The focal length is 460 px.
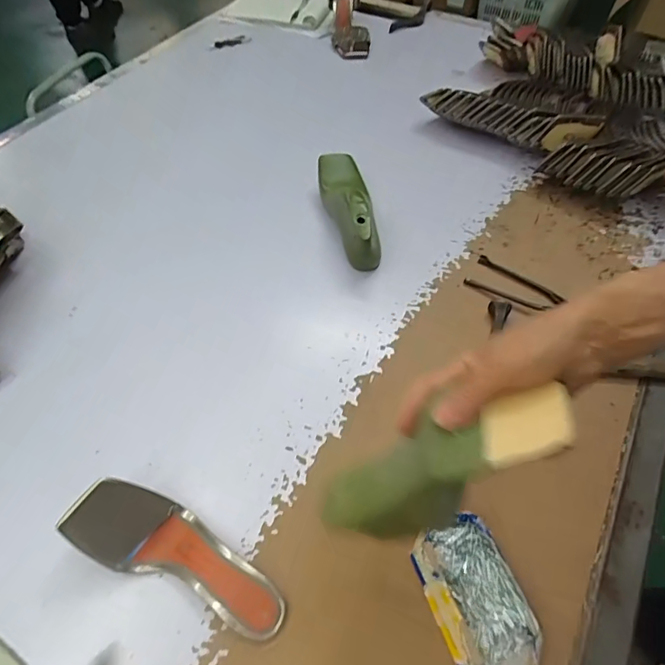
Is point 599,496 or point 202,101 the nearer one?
point 599,496

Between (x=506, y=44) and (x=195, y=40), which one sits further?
(x=195, y=40)

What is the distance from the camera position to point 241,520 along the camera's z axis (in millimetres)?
471

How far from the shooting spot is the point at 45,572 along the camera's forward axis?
44.3 cm

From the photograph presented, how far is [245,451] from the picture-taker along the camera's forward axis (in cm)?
51.6

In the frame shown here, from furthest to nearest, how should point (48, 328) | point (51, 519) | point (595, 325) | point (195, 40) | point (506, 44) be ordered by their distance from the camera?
point (195, 40) > point (506, 44) > point (48, 328) > point (51, 519) > point (595, 325)

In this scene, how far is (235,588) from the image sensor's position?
1.382 ft

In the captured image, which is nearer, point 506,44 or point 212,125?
point 506,44

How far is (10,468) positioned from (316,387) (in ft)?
1.129

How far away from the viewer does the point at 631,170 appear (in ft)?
2.078

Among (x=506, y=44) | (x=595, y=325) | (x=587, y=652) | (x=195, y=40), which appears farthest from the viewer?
(x=195, y=40)

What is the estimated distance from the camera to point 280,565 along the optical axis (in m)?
0.448

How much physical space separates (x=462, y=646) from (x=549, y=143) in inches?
27.99

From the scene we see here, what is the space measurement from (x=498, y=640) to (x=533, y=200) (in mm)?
615

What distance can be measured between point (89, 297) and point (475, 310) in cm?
53.8

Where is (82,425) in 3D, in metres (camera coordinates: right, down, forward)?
(-0.288, 0.107, 0.528)

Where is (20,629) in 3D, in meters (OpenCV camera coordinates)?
(-0.285, 0.271, 0.419)

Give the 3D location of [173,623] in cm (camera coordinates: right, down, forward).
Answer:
(-14.5, 26.6, 42.0)

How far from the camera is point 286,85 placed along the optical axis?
44.71 inches

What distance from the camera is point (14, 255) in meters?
0.684

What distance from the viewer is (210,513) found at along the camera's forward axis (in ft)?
1.568

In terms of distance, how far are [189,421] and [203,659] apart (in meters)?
0.235

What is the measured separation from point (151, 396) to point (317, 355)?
21.0 centimetres
